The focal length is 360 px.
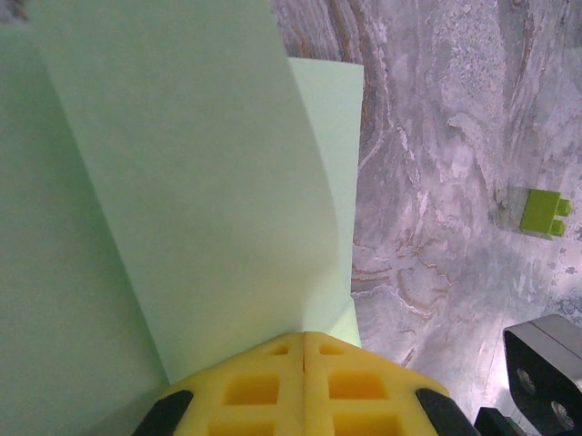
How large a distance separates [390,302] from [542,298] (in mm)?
446

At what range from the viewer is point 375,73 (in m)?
0.10

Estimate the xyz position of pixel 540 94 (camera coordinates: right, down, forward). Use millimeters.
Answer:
(160, -81, 231)

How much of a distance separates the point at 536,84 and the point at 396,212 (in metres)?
0.17

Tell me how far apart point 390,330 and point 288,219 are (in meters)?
0.08

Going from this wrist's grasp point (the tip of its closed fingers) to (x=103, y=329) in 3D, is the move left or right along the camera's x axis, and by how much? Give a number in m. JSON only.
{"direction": "left", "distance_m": 0.032}

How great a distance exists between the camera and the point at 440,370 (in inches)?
7.79

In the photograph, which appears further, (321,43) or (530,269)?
(530,269)

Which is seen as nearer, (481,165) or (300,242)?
(300,242)

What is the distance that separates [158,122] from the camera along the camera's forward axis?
0.178 feet

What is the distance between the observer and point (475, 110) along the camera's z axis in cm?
15.3

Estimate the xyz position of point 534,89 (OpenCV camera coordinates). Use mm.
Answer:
(147, -79, 217)

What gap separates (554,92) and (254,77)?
0.933ft

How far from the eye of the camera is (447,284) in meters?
0.17

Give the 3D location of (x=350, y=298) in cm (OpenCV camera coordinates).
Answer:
(1.7, 2.5, 11.0)

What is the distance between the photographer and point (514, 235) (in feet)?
0.85

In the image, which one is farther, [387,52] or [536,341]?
[536,341]

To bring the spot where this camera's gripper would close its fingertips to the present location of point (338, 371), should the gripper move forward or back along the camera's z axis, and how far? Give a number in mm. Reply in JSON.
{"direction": "back", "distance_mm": 22}

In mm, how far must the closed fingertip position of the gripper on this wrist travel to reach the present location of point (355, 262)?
31

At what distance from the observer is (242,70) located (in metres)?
0.06

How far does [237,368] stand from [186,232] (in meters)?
0.03

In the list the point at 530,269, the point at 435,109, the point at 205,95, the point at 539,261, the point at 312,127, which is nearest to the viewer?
the point at 205,95

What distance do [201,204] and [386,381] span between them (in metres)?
0.05

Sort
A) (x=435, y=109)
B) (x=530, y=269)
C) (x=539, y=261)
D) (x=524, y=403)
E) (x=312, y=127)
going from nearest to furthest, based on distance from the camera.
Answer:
(x=312, y=127) < (x=435, y=109) < (x=524, y=403) < (x=530, y=269) < (x=539, y=261)

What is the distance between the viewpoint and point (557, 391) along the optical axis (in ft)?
0.43

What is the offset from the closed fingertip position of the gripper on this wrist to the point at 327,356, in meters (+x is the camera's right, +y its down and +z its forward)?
(0.006, -0.005, -0.017)

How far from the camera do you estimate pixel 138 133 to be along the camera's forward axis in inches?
2.09
